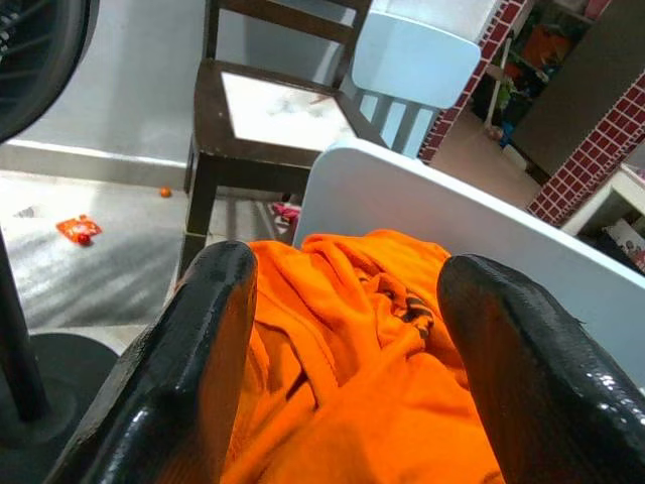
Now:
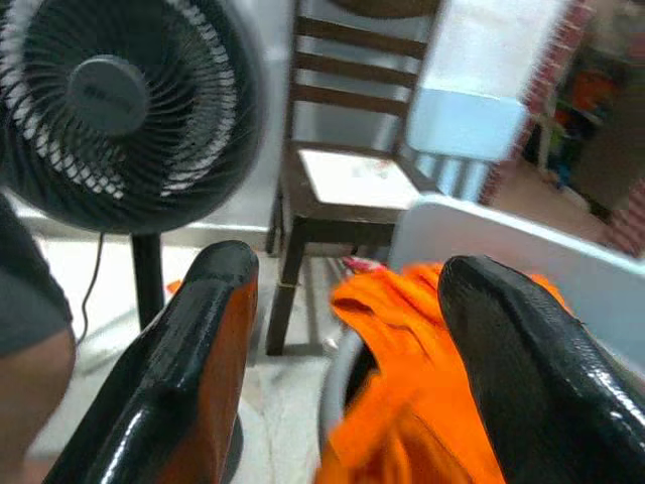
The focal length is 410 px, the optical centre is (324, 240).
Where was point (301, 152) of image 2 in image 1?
[222, 76]
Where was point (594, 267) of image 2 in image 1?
[542, 246]
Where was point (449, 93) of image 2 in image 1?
[401, 23]
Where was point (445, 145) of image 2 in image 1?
[392, 85]
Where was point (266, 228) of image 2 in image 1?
[185, 164]
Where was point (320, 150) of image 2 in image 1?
[247, 76]
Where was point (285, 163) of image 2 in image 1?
[200, 87]
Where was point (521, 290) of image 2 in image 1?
on the gripper
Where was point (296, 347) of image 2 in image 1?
hidden
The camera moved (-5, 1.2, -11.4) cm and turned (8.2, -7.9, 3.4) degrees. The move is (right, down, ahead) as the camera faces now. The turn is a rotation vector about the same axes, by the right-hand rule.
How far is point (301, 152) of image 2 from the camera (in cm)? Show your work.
Same point in image 1: (222, 76)
Lens distortion: small
With the camera's turn undone = (222, 76) rotated by (-8.2, 7.9, -3.4) degrees = (276, 148)
Disparity in x = 276 − 301 = -25 px
Pixels from centre = 276 − 324 = -48 px
Depth = (focal length × move right − pixels from centre × move ahead) / disparity = (410 × (-5) − (-48) × (-11.4)) / (-25) = (-2050 − 547.2) / (-25) = -2597.2 / (-25) = 103.9 cm
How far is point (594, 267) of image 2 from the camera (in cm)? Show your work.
Same point in image 1: (542, 246)
Lens distortion: small
With the camera's turn undone = (542, 246) rotated by (-8.2, 7.9, -3.4) degrees = (626, 292)
Disparity in x = 626 − 594 = 32 px
Pixels from centre = 626 − 324 = 302 px
Depth = (focal length × move right − pixels from centre × move ahead) / disparity = (410 × (-5) − 302 × (-11.4)) / 32 = (-2050 − (-3442.8)) / 32 = 1392.8 / 32 = 43.5 cm
